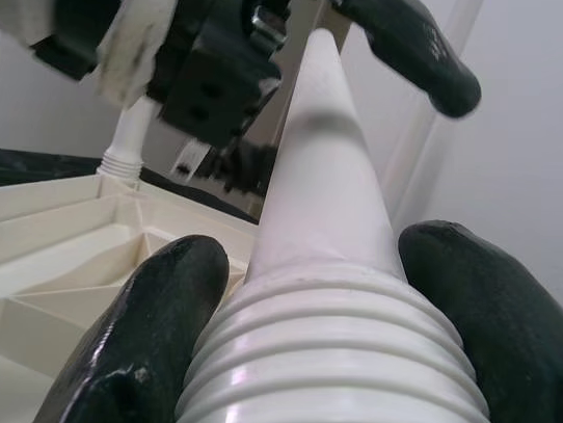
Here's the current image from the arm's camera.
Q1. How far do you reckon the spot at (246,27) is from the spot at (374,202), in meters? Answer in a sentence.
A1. The spot at (374,202) lies at a distance from the spot at (246,27) of about 0.057 m.

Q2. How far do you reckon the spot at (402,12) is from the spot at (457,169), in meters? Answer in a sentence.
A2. The spot at (457,169) lies at a distance from the spot at (402,12) of about 0.536 m.

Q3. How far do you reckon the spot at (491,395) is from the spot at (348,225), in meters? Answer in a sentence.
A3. The spot at (348,225) lies at a distance from the spot at (491,395) of about 0.041 m.

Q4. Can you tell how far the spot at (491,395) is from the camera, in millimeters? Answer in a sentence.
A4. Seen from the camera, the spot at (491,395) lies at a depth of 63 mm.

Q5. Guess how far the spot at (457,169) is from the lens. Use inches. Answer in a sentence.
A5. The spot at (457,169) lies at roughly 23.9 in from the camera.

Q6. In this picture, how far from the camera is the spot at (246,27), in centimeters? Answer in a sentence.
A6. In camera coordinates, the spot at (246,27) has a depth of 11.1 cm.

